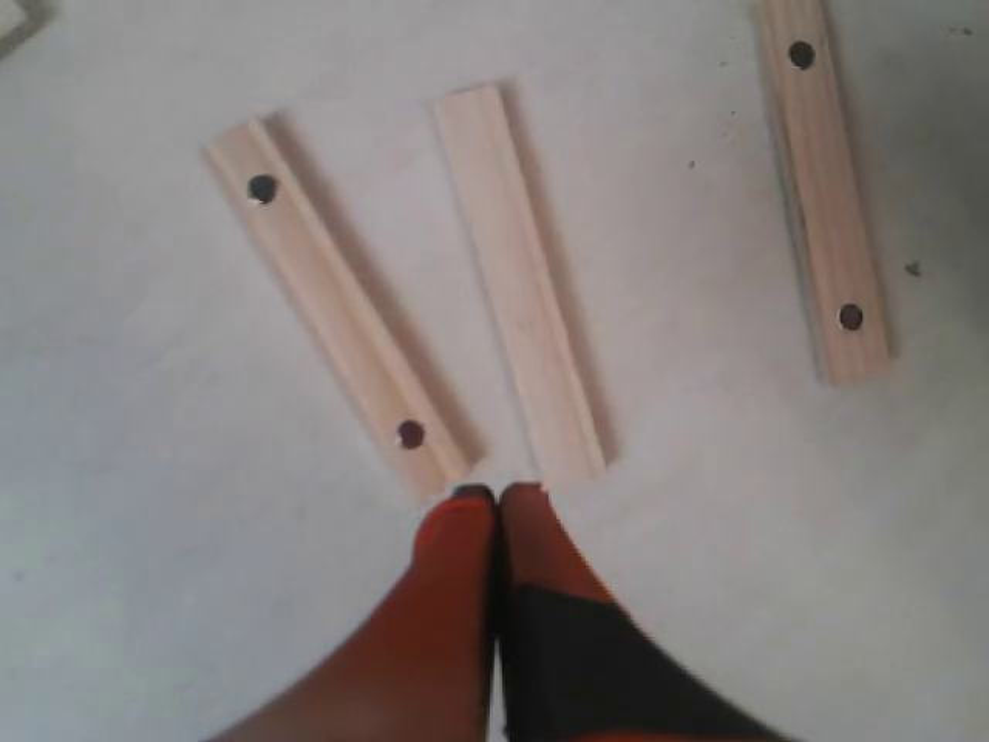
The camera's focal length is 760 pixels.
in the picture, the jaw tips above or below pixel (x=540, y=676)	above
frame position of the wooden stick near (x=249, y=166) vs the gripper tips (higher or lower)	higher
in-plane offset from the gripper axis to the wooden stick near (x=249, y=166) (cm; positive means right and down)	[-6.6, -4.3]
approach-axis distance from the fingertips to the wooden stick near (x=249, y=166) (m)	0.104
